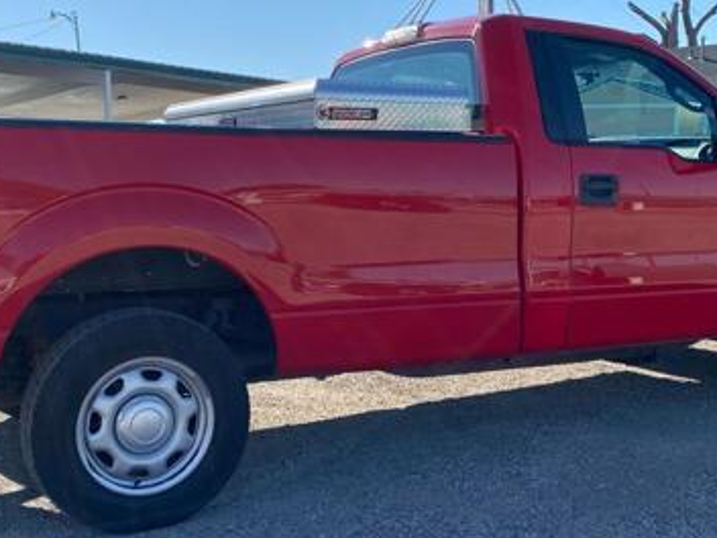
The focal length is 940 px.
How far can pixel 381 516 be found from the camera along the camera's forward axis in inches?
149

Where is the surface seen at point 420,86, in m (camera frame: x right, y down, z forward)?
(0.30, -0.88, 4.56)

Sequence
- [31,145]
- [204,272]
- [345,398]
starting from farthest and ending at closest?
[345,398] > [204,272] > [31,145]

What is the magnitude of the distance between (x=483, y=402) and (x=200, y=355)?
2450mm

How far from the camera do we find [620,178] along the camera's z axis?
4615mm

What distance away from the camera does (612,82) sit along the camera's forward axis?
15.9 feet

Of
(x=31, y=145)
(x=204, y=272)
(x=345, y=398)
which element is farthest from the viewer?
(x=345, y=398)

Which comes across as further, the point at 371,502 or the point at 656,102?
the point at 656,102

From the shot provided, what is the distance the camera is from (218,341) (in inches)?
147

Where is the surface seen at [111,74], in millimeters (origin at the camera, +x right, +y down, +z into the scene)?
(-5368, -4214, 20305)

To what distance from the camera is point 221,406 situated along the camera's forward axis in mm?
3699

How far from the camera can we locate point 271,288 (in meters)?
3.80

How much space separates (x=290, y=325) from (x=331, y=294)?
0.21 meters

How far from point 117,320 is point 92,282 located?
10.7 inches

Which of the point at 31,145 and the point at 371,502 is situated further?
the point at 371,502

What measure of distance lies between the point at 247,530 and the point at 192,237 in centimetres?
116

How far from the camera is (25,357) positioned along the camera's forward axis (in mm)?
3809

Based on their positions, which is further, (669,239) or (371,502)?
(669,239)

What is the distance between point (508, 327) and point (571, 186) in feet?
2.38

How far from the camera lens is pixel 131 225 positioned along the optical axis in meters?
3.45

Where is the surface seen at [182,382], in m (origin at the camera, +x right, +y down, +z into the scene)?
(-0.70, 0.45, 3.70)

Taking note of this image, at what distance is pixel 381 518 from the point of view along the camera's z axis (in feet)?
12.4

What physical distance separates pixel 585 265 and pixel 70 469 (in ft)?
8.31
